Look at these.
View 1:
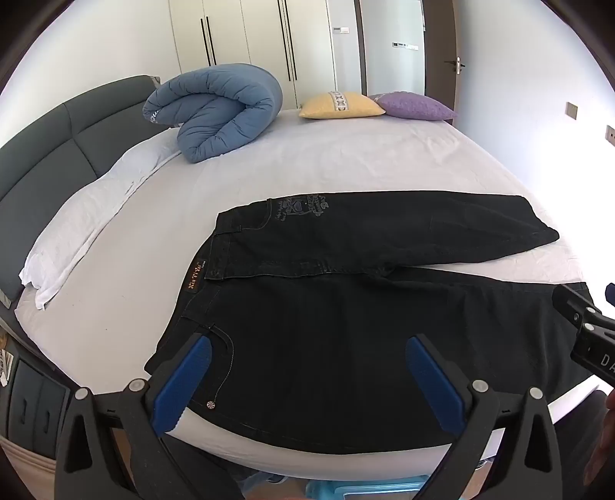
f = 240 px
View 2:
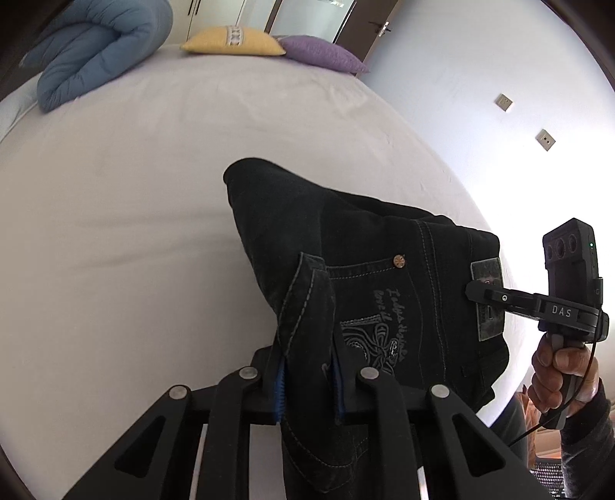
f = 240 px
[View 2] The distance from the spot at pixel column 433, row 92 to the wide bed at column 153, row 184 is one thousand nine hundred nine millimetres.
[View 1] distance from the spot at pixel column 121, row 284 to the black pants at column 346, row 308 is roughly four hundred ninety-two millimetres
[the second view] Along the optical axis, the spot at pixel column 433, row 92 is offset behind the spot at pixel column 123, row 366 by one thousand sixty millimetres.
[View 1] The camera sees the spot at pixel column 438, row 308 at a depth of two hundred eighty-seven millimetres.
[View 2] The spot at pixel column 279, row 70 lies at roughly five hundred ninety-four millimetres from the camera.
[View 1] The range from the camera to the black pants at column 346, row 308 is three hundred eleven millimetres.
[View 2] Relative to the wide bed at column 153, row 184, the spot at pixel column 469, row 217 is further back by one hundred ninety-nine millimetres.
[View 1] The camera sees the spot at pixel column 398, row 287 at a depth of three hundred twenty-two millimetres.
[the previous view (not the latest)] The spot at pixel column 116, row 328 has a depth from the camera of three hundred forty millimetres.
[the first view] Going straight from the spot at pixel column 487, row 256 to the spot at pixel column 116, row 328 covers seven hundred twenty-one millimetres.
